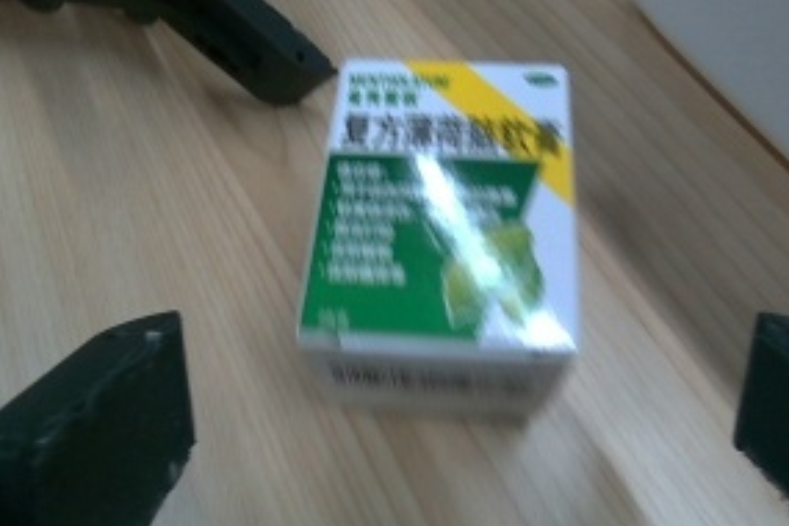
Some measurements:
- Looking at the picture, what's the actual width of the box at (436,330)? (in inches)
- 2.1 inches
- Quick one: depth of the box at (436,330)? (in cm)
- 11.4 centimeters
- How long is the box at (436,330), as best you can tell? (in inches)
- 3.3 inches
